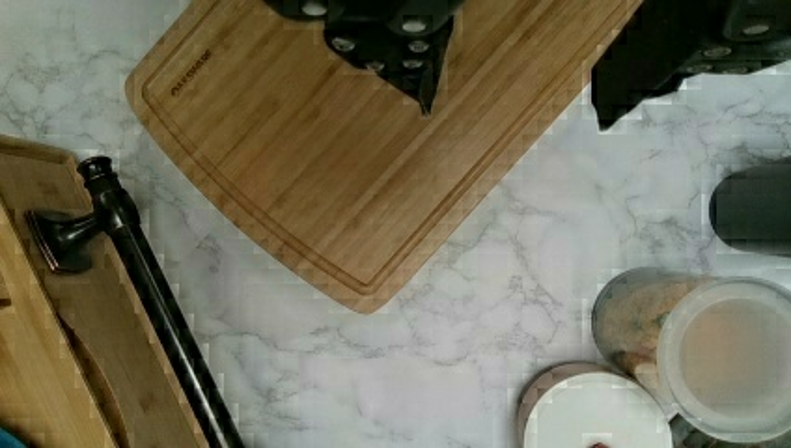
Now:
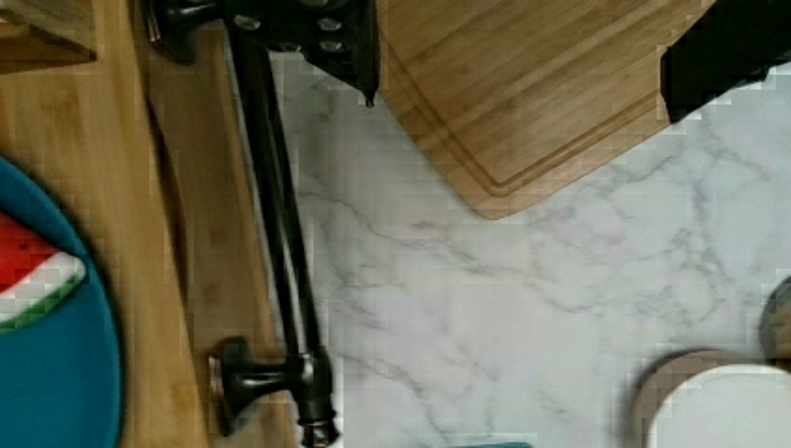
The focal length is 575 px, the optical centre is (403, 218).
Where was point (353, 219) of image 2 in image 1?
[260, 344]
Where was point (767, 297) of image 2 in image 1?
[591, 310]
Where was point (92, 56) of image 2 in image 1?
[4, 303]
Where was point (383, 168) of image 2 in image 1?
[273, 296]
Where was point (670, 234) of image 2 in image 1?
[507, 282]
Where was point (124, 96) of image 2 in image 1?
[39, 323]
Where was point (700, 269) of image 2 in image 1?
[536, 303]
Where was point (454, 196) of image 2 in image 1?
[336, 302]
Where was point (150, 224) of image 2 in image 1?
[87, 418]
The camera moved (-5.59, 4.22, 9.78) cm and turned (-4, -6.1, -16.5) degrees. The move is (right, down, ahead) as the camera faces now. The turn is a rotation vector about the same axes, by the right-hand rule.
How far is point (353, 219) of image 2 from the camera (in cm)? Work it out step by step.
In image 1: (260, 344)
Lens distortion: small
Corrected for the turn = (260, 344) rotated by (4, 6.1, 16.5) degrees = (301, 265)
Disparity in x = 301 − 353 = -52 px
Pixels from centre = 301 − 403 = -102 px
Depth = (focal length × move right − pixels from centre × move ahead) ÷ disparity = (575 × (-5.59) − (-102) × 9.78) ÷ (-52) = (-3214.25 − (-997.56)) ÷ (-52) = -2216.69 ÷ (-52) = 42.6 cm
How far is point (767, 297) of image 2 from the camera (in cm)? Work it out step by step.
In image 1: (591, 310)
Lens distortion: small
Corrected for the turn = (591, 310) rotated by (4, 6.1, 16.5) degrees = (628, 332)
Disparity in x = 628 − 767 = -139 px
Pixels from centre = 628 − 403 = 225 px
Depth = (focal length × move right − pixels from centre × move ahead) ÷ disparity = (575 × (-5.59) − 225 × 9.78) ÷ (-139) = (-3214.25 − 2200.5) ÷ (-139) = -5414.75 ÷ (-139) = 39.0 cm
